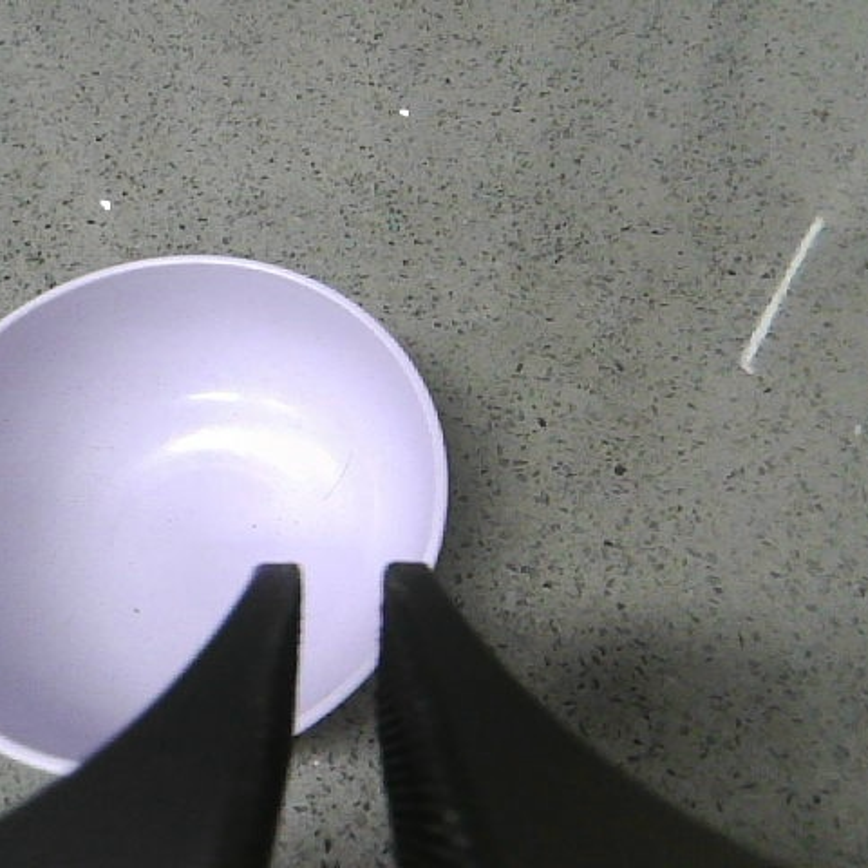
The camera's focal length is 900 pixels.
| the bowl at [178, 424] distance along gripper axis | 14.5 centimeters |
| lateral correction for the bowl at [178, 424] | Left |
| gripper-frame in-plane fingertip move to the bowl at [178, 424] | Left by 4.8 centimeters; down by 3.0 centimeters |
